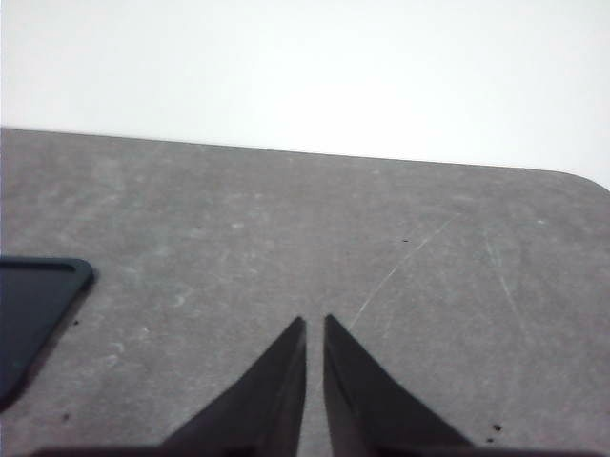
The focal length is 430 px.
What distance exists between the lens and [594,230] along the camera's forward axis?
55.4 cm

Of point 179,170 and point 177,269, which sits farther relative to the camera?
point 179,170

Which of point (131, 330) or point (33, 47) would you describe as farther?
point (33, 47)

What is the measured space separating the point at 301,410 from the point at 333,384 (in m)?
0.02

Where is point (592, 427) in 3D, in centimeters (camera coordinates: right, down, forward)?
(18.2, 13.1, 27.8)

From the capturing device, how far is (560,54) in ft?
2.16

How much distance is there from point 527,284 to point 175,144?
54.7 centimetres

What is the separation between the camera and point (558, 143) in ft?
2.38

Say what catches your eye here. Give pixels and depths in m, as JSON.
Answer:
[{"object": "black tray", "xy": [33, 313], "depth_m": 0.316}]

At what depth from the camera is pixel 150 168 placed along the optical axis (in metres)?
0.60

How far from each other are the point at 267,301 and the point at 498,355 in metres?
0.19

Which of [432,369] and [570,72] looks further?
[570,72]

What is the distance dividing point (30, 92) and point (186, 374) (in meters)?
0.61

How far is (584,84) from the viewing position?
68.0 cm

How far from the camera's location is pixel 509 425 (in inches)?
10.82

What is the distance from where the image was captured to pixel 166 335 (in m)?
0.32

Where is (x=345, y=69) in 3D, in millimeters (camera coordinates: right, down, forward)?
(51, -244, 664)

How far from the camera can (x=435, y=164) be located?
2.419 feet
